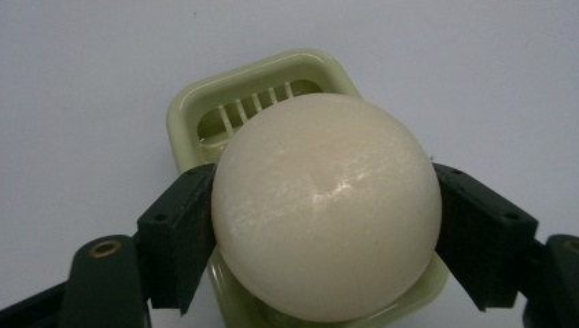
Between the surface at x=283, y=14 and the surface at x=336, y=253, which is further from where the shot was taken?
The surface at x=283, y=14
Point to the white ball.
x=325, y=206
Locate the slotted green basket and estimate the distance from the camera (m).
x=225, y=109, 0.147 m
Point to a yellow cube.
I'd need a view that shows the yellow cube, and this one doesn't.
